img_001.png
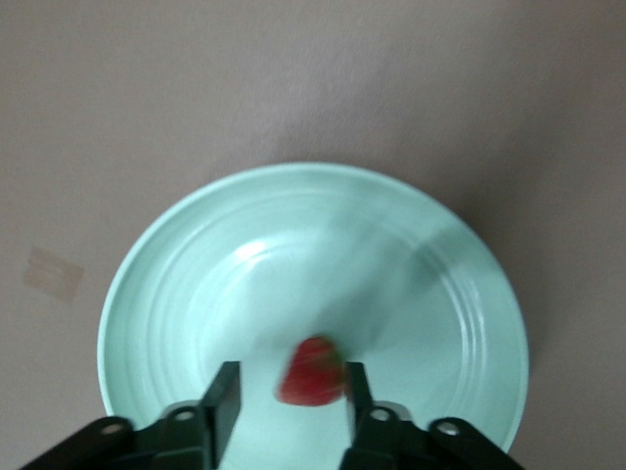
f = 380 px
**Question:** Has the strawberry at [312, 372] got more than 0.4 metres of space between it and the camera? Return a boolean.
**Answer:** false

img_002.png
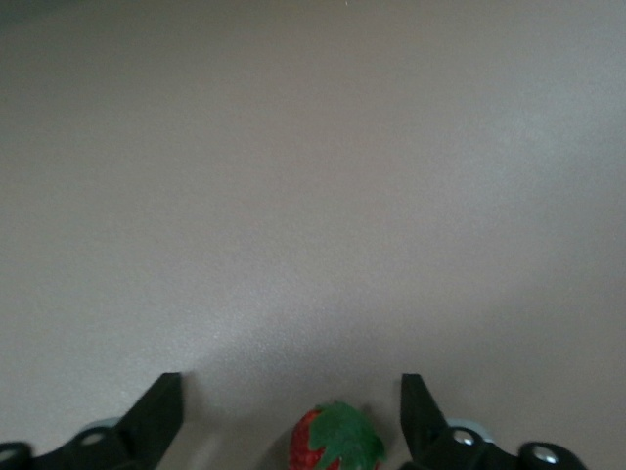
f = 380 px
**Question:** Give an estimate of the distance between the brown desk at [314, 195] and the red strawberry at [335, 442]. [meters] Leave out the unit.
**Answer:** 0.105

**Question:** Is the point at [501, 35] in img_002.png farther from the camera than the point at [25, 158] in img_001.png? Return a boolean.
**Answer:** true

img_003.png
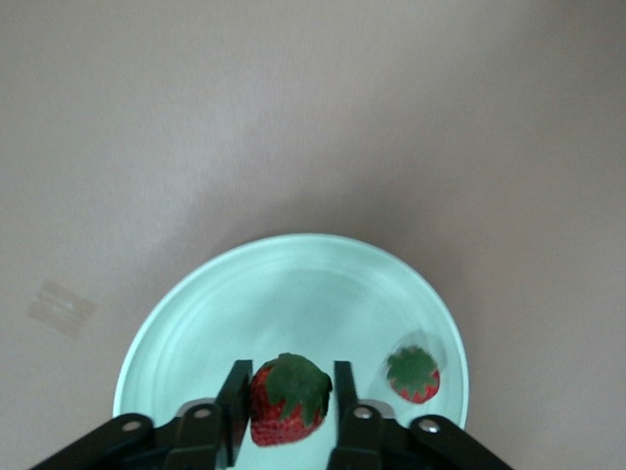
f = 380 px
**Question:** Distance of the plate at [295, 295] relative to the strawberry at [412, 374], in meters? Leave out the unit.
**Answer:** 0.083

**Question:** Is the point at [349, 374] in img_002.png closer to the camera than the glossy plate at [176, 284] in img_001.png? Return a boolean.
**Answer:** true

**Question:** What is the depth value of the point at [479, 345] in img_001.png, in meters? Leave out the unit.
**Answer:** 0.177

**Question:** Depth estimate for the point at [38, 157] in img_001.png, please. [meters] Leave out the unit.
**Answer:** 0.187

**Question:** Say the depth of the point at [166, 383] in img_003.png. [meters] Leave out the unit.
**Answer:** 0.210

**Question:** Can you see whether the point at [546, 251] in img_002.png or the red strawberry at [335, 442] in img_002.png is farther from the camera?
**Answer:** point at [546, 251] in img_002.png

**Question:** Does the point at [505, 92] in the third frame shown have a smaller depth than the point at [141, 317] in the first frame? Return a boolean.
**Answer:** false

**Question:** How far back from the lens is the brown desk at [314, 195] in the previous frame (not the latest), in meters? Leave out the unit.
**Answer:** 0.183

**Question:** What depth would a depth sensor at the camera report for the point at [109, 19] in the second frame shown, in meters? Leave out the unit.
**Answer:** 0.209

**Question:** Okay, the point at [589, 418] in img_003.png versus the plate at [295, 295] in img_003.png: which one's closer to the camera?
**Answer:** plate at [295, 295] in img_003.png

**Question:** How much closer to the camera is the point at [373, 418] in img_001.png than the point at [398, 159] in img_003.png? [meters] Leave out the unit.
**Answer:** 0.122

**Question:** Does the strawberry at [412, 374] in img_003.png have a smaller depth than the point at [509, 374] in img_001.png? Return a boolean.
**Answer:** false

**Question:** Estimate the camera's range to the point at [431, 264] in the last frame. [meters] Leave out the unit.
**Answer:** 0.243

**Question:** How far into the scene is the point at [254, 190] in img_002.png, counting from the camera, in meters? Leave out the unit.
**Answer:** 0.181

